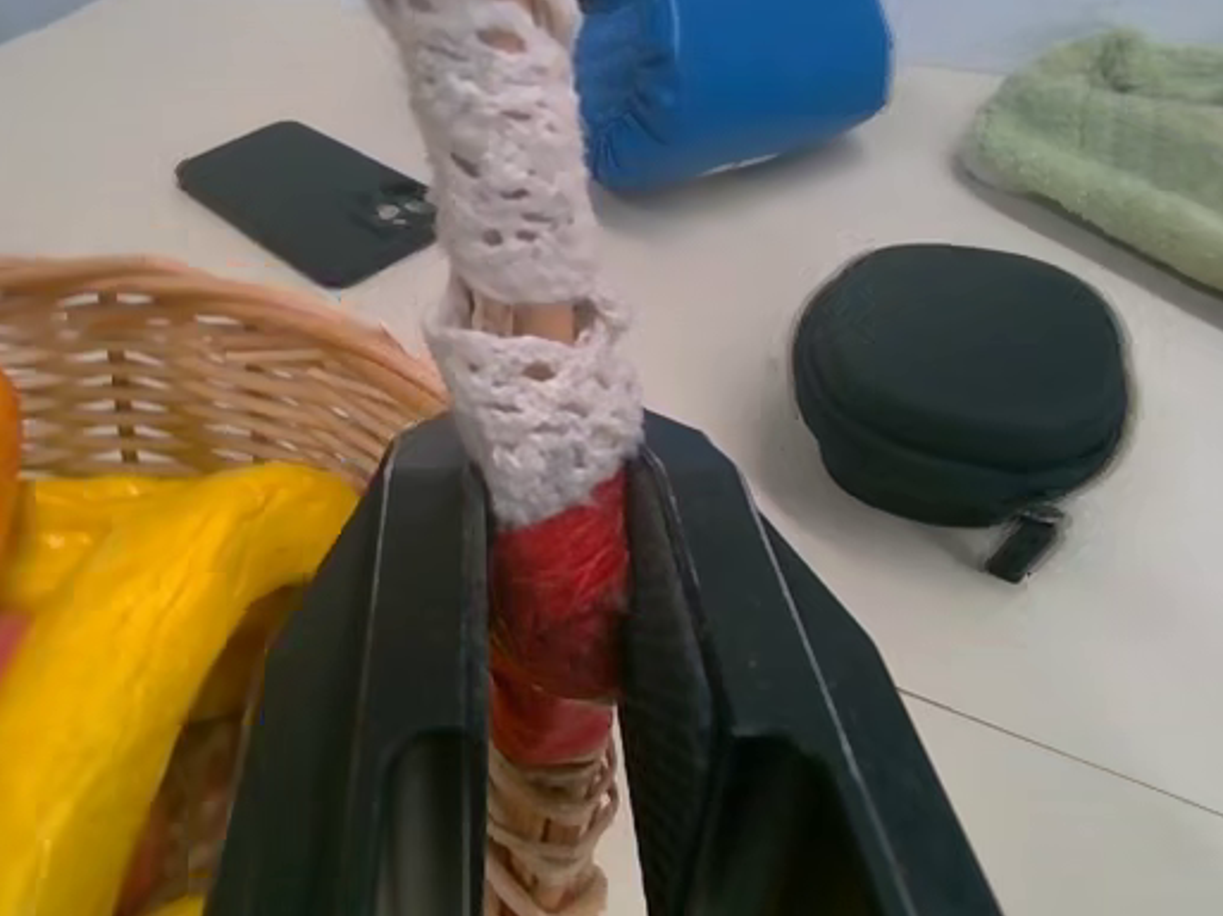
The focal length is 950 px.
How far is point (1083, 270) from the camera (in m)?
0.34
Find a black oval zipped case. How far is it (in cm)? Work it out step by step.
Pixel: (959, 385)
Edge pixels: (812, 300), (1107, 467)
Size in the image = √((1107 − 812)² + (467 − 300)²) = 339 px
Real size ≈ 8.5 cm
Distance from the camera = focal length × real size ÷ size in the image = 950 × 8.5 ÷ 339 = 23.8 cm
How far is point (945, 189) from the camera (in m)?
0.39
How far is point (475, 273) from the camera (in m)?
0.07
